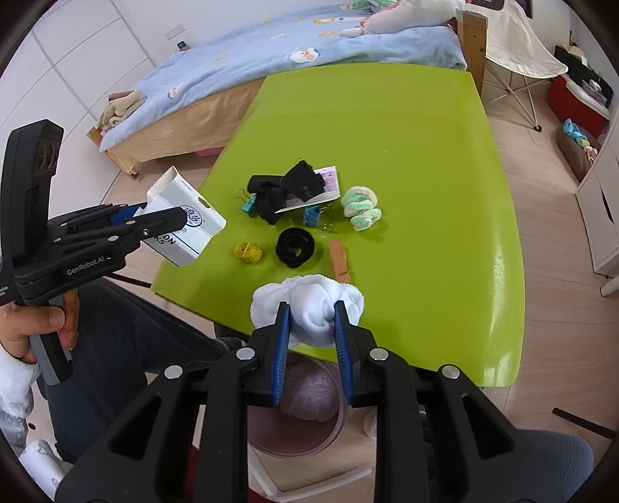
distance from the yellow wad @ (247, 252) to the white balled sock @ (307, 304) (mm)	148
the surface at (440, 314) depth (from camera) (mm)	179
the yellow wad @ (247, 252) z distance from camera (mm)	244
the white balled sock @ (307, 304) observed depth (mm)	113
the surface at (318, 127) depth estimate (mm)	330
distance from camera to the surface at (170, 139) (mm)	848
greater camera distance (the surface at (316, 260), the surface at (290, 313))	surface at (316, 260)
the surface at (449, 198) depth (from camera) (mm)	224
